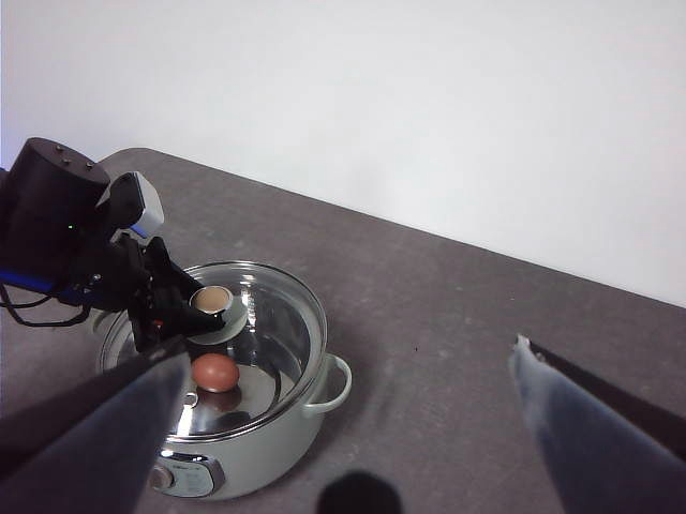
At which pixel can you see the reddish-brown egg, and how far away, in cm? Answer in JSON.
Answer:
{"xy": [215, 372], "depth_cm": 54.1}

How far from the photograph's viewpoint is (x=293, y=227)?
92.0cm

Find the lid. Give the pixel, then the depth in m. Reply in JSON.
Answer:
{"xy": [273, 316], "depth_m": 0.606}

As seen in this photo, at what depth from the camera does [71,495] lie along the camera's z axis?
8.3 cm

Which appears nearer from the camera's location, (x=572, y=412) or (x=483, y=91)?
(x=572, y=412)

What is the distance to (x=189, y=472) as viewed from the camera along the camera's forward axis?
0.457 m

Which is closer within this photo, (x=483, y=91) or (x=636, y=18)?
(x=636, y=18)

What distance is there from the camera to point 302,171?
977mm

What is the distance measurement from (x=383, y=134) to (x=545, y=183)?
0.936 ft

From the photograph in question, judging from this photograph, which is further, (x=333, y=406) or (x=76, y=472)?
(x=333, y=406)

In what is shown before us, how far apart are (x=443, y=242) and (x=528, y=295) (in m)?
0.184

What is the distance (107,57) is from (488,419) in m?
0.988

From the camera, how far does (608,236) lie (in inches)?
31.59

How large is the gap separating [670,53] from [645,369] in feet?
1.431

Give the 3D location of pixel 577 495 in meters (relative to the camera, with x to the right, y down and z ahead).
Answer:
(0.048, 0.051, 0.102)

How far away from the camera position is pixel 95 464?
0.089 meters

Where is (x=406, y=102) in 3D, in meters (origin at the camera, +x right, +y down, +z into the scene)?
(0.092, -0.256, 0.806)

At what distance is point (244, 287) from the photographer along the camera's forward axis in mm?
597

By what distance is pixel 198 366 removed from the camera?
54.7 centimetres

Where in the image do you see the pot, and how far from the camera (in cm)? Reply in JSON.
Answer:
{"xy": [268, 450], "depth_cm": 48.2}
